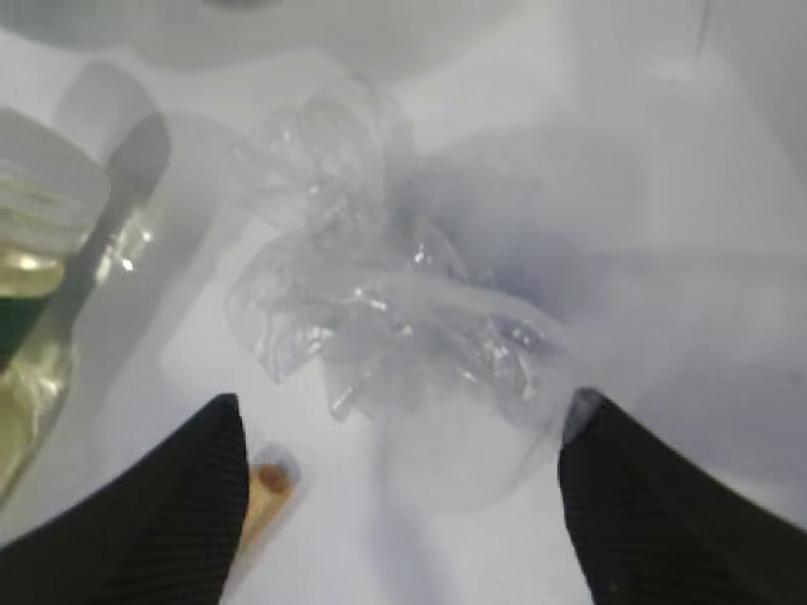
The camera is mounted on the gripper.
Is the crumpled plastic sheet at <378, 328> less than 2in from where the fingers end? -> yes
